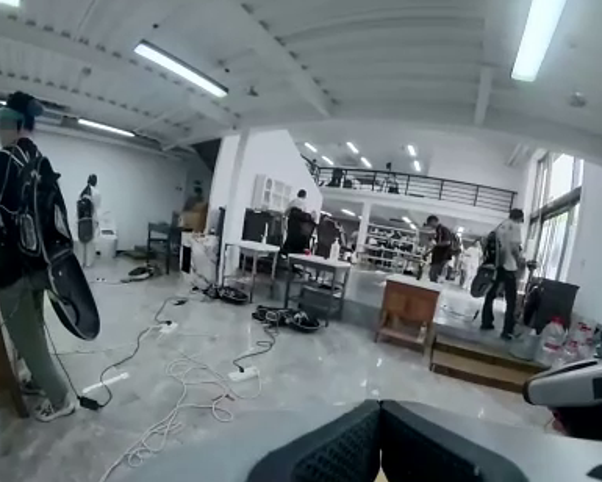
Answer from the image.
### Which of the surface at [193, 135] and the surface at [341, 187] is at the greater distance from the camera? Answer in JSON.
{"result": "surface at [341, 187]"}

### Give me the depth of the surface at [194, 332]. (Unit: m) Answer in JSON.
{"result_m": 2.21}

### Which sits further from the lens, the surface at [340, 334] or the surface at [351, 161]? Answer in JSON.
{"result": "surface at [351, 161]"}

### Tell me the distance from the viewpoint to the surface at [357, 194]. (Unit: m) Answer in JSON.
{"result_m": 6.29}

